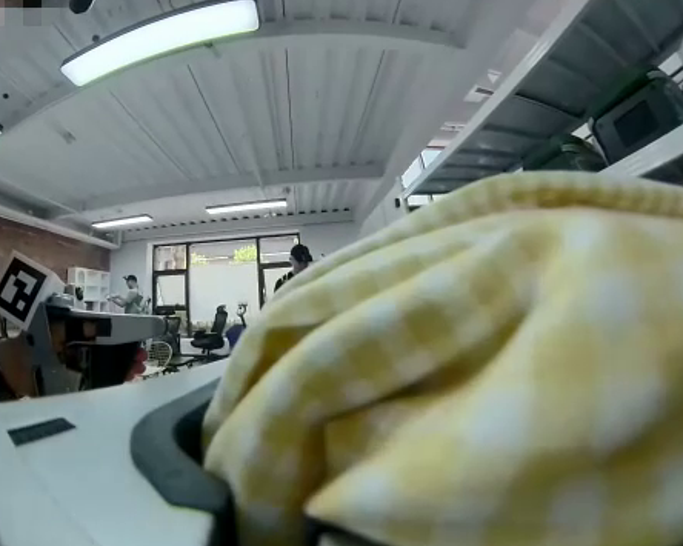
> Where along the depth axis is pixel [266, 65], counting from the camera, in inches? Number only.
48.4
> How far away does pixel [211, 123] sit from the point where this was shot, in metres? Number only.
1.682
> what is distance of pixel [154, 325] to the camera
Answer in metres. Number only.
0.226
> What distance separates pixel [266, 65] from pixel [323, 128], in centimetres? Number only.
94.2
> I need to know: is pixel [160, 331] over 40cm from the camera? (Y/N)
N.
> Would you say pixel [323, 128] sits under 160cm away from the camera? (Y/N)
N.
